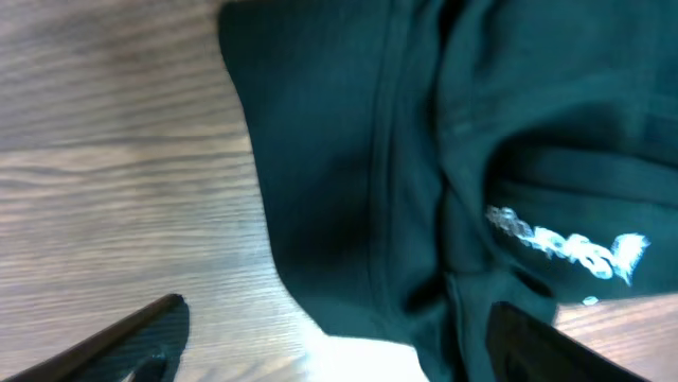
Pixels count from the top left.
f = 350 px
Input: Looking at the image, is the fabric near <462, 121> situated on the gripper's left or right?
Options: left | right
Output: right
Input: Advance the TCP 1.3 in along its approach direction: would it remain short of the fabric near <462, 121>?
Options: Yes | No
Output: Yes
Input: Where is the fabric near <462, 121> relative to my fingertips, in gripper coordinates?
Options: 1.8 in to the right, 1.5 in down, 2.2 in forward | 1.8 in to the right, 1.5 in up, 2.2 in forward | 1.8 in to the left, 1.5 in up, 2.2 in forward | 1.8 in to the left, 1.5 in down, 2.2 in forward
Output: 1.8 in to the right, 1.5 in up, 2.2 in forward
